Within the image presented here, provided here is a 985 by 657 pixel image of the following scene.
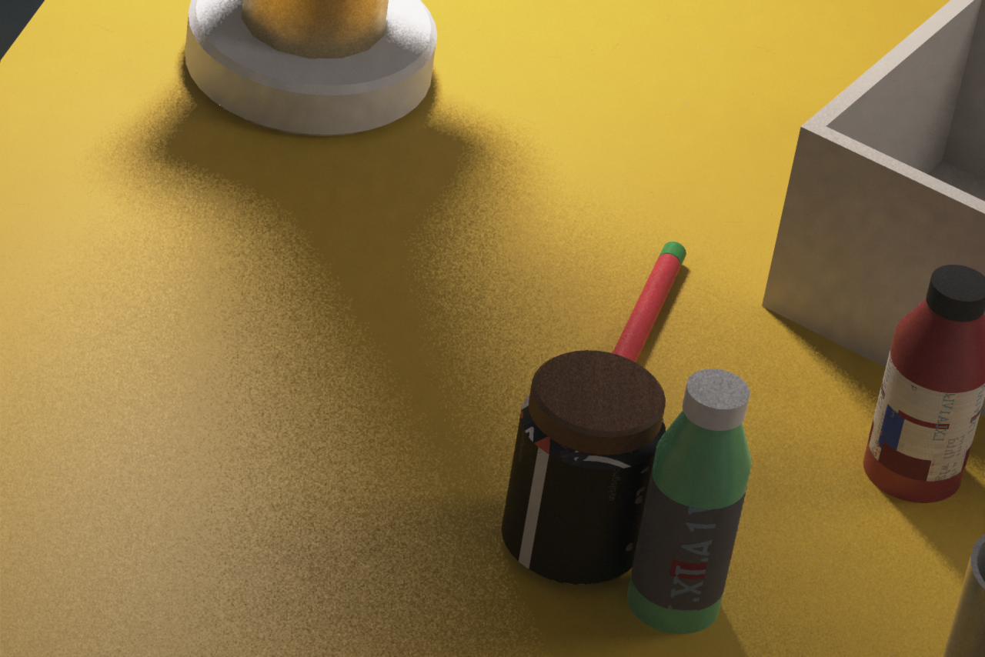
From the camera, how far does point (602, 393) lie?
1.742m

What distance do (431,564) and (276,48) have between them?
39.7cm

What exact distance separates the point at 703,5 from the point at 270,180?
1.116ft

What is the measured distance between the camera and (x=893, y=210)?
189.7 cm

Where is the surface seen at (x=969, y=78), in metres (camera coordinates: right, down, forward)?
(0.272, -0.143, 2.068)

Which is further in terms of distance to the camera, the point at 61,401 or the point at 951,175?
the point at 951,175

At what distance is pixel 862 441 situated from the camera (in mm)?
1898

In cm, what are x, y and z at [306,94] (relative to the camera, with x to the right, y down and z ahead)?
(-10.4, -13.1, 203.0)

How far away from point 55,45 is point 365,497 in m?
0.417

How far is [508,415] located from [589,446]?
0.525 feet

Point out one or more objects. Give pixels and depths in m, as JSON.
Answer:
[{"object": "jar", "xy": [582, 467], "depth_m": 1.728}, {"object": "marker", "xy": [650, 301], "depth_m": 1.948}]

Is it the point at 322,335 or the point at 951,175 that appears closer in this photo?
the point at 322,335

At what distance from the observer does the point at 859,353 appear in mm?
1956

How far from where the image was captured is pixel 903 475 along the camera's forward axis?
1855 millimetres

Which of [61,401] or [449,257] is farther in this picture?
[449,257]

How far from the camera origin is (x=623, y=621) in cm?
176.5

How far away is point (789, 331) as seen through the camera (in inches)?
77.36

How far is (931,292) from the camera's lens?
180.8 cm
